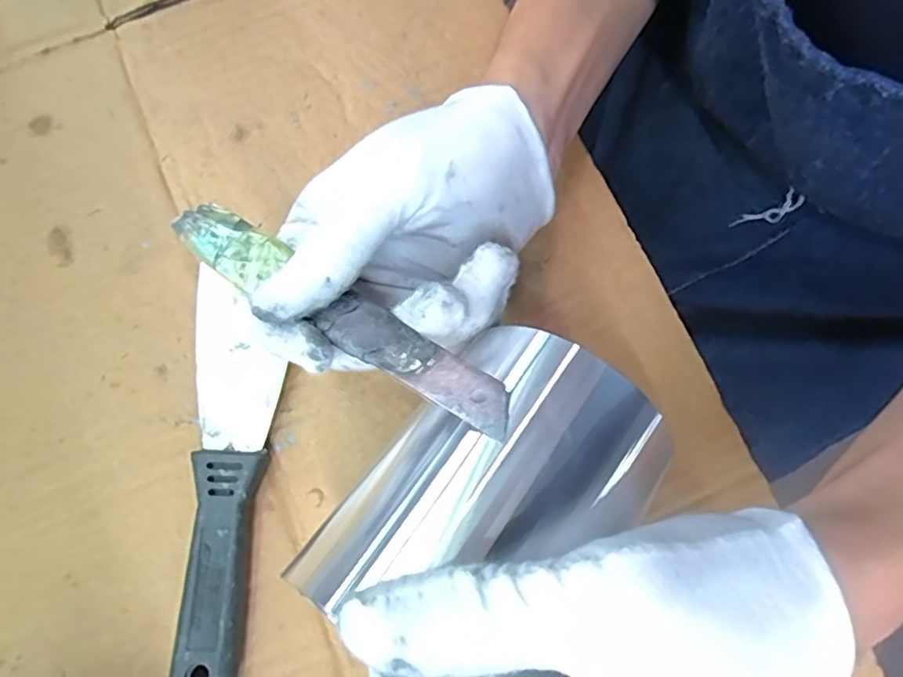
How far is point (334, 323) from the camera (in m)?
0.199
